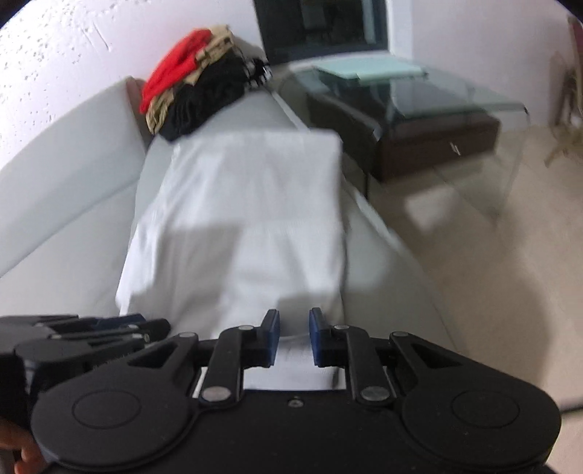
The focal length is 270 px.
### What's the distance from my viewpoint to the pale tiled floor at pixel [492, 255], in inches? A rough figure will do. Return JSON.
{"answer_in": 25}

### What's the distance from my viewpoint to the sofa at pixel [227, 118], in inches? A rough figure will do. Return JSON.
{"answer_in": 14}

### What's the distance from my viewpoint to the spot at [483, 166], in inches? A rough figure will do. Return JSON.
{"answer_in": 30}

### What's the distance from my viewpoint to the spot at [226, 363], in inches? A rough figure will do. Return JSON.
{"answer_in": 3}

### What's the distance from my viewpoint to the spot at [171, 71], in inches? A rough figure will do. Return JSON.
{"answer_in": 14}

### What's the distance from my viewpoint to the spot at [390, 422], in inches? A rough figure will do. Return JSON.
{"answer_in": 2}

